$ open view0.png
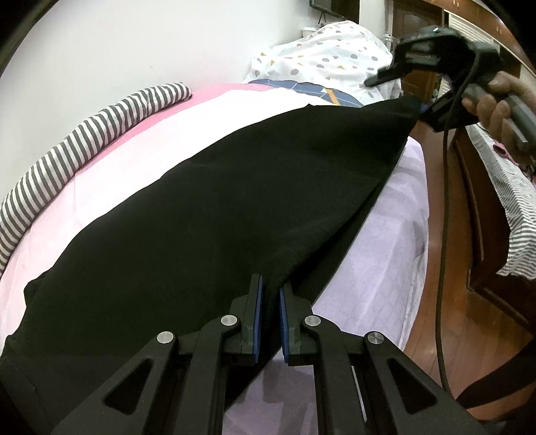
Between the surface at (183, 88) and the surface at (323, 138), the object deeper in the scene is the surface at (183, 88).
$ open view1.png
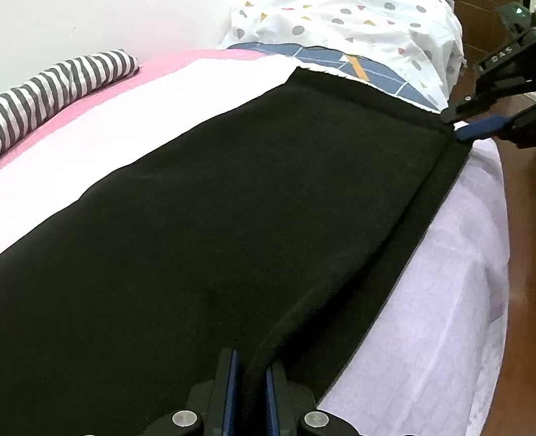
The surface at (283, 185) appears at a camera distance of 200 mm.
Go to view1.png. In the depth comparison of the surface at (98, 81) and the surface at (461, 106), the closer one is the surface at (461, 106).
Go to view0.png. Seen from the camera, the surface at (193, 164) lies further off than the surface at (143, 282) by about 86 mm.
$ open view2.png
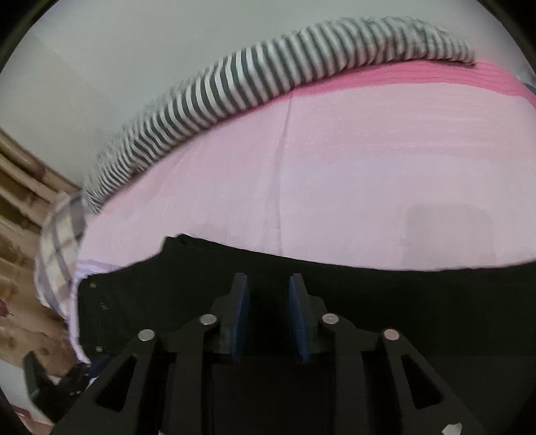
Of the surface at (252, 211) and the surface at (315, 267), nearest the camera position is the surface at (315, 267).
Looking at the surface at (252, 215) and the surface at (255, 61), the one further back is the surface at (255, 61).
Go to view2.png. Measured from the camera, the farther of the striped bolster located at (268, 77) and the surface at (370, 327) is the striped bolster located at (268, 77).
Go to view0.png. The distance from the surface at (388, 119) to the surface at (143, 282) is 298 mm.
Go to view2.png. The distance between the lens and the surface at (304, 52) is 207 mm.
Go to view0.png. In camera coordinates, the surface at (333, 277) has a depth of 140 mm.
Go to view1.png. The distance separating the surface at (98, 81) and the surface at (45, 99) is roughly 95 mm.
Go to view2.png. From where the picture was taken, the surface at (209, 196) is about 226 mm away.
